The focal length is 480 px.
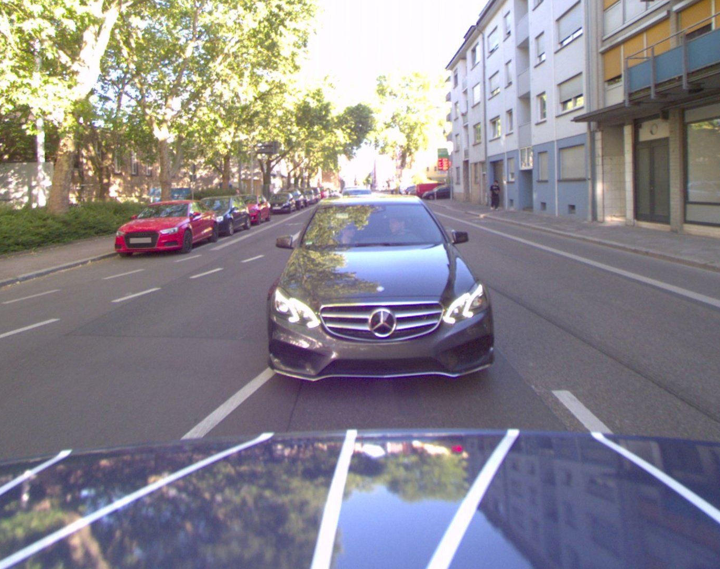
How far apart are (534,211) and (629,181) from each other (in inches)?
342

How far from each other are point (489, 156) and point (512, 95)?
6114mm

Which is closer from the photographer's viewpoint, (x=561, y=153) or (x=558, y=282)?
(x=558, y=282)

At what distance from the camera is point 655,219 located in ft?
46.7

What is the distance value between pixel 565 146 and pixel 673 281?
12.7 m

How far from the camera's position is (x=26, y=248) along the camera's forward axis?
1235 cm

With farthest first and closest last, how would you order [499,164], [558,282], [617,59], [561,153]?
1. [499,164]
2. [561,153]
3. [617,59]
4. [558,282]

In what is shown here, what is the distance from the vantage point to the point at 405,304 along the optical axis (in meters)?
3.63

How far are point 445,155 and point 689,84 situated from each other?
170ft

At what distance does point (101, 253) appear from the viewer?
13.4 metres

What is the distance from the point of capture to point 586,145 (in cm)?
1762

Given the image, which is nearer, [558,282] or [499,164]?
[558,282]

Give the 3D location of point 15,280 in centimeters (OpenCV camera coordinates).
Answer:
(-692, -13, 966)

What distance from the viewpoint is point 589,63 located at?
16103mm

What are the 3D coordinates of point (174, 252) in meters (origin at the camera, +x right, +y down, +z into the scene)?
(-4.67, -0.87, 11.98)

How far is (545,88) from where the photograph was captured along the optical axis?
2074cm

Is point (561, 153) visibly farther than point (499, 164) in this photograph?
No

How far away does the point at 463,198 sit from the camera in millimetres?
39897

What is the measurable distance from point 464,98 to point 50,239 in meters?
33.3

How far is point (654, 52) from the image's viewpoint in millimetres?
10800

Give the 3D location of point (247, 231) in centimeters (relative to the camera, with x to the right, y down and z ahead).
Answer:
(-469, -229, 1968)

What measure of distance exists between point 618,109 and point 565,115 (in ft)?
20.5

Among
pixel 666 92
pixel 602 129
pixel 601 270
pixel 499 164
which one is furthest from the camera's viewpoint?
pixel 499 164
